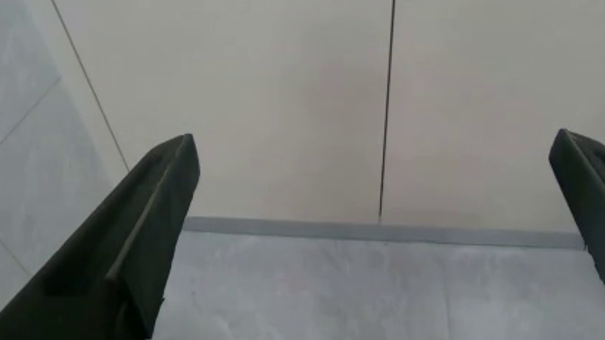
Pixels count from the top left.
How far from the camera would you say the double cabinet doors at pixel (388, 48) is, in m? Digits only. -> 0.56
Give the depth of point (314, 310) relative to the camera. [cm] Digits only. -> 80
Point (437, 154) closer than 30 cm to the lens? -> No
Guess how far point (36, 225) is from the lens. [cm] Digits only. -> 62
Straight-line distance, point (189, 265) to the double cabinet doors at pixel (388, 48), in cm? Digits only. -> 54
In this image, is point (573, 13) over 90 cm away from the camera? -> No
